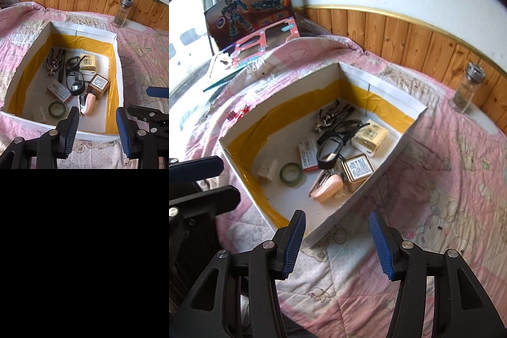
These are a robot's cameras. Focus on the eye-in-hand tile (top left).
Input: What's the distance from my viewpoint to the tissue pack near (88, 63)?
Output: The depth at the tissue pack near (88, 63) is 36.4cm.
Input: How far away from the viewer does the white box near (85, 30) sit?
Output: Measured from the camera, the white box near (85, 30) is 33.1cm away.
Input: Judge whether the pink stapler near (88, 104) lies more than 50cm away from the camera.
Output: No
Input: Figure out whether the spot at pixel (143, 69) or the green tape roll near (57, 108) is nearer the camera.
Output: When the green tape roll near (57, 108) and the spot at pixel (143, 69) are compared by distance to the camera, the closer is the green tape roll near (57, 108).
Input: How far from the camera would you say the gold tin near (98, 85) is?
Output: The gold tin near (98, 85) appears at a camera distance of 29.8cm.
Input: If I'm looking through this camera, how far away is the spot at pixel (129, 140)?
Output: The spot at pixel (129, 140) appears at a camera distance of 7.0cm.
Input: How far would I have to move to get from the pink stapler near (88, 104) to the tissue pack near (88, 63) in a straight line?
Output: The pink stapler near (88, 104) and the tissue pack near (88, 63) sit about 13.6cm from each other.
